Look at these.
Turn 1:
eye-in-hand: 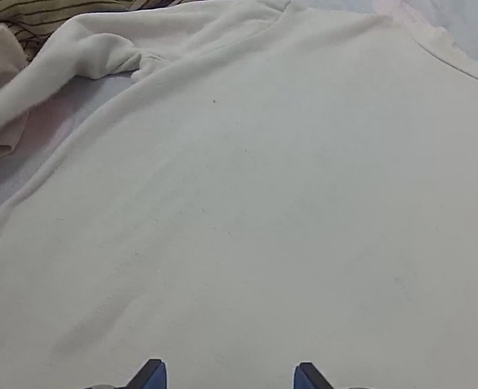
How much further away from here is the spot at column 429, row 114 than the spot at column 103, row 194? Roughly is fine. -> By about 5 cm.
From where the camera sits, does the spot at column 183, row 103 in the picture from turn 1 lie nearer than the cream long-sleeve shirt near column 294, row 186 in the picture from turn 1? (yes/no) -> No
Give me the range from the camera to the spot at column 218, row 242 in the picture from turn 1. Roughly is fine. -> 23 cm from the camera.
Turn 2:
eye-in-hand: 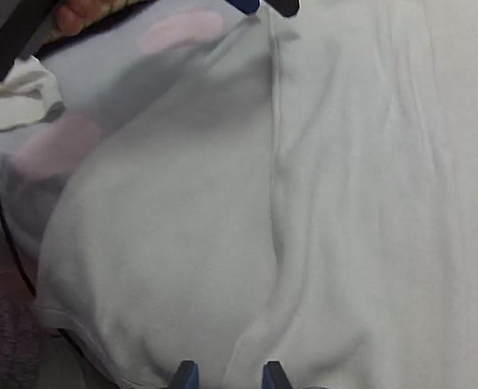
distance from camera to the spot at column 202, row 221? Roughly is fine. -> It's roughly 21 cm from the lens.
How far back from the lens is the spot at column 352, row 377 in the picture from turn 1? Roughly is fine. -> Its depth is about 18 cm.
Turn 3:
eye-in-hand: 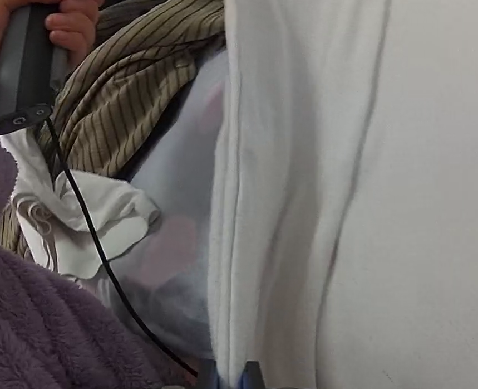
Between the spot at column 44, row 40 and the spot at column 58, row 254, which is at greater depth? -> The spot at column 58, row 254, I'd say.
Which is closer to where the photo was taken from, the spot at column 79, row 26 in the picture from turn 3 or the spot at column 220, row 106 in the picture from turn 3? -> That's the spot at column 79, row 26 in the picture from turn 3.
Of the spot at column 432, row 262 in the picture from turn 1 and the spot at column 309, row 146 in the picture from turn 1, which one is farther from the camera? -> That would be the spot at column 309, row 146 in the picture from turn 1.
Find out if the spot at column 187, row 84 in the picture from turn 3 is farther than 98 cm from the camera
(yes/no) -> No
